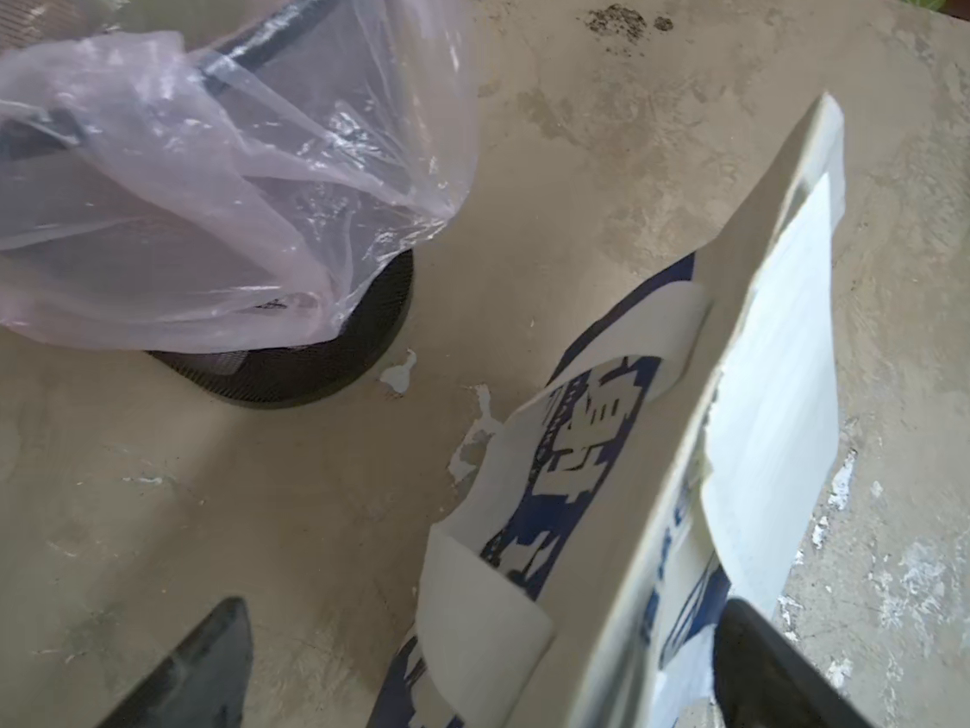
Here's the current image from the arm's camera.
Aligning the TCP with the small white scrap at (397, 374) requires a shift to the left.
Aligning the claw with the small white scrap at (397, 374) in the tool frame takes 0.059 m left and 0.134 m down.
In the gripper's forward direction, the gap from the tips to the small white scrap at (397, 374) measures 0.278 m.
